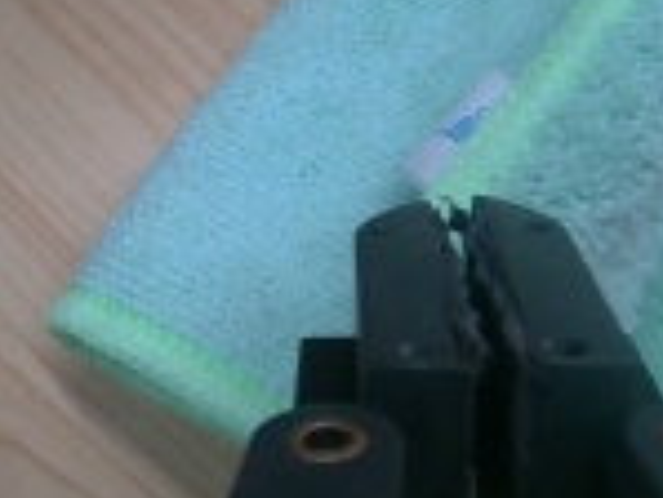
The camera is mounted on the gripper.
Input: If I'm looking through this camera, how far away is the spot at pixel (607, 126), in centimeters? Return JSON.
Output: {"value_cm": 14.0}
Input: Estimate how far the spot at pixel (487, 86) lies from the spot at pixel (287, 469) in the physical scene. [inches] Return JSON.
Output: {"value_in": 4.9}
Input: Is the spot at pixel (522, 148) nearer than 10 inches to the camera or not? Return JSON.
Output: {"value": true}
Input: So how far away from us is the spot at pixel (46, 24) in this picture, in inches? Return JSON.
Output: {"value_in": 7.8}
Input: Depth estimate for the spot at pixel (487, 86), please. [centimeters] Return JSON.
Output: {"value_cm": 17.9}
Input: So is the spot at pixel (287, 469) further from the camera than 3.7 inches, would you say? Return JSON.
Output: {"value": false}
